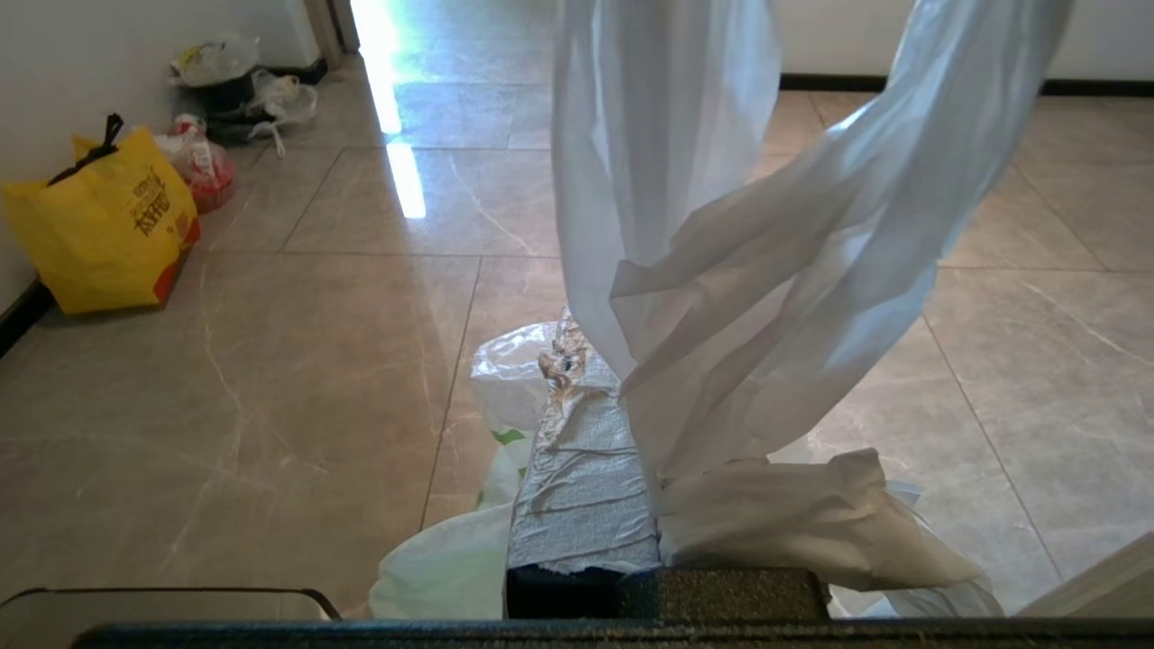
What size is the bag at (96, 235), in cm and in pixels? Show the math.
Real size ≈ 28.8 cm
Edges: (39, 273), (181, 179)
Size in pixels = √((181 - 39)² + (273 - 179)²) = 170 px
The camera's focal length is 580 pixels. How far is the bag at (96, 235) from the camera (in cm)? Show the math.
Depth = focal length × real size / size in pixels = 580 × 28.8 / 170 = 98.3 cm
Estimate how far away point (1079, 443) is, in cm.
89.8
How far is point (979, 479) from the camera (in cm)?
85.5
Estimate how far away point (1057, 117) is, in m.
1.65
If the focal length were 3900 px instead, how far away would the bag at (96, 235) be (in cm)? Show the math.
Depth = focal length × real size / size in pixels = 3900 × 28.8 / 170 = 660.7 cm
